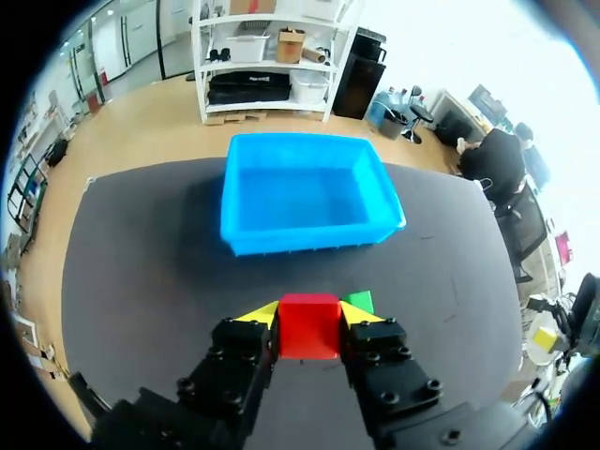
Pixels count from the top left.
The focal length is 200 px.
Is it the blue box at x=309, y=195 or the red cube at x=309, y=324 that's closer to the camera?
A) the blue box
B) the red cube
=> B) the red cube
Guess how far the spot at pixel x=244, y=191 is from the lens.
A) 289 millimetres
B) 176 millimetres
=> A) 289 millimetres
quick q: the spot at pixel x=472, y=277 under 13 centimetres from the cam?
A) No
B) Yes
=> A) No
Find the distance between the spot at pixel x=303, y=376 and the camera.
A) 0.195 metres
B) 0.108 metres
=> A) 0.195 metres
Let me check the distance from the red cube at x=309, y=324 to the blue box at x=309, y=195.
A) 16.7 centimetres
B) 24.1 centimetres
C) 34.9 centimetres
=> B) 24.1 centimetres
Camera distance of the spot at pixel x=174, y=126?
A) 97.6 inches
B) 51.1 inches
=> B) 51.1 inches
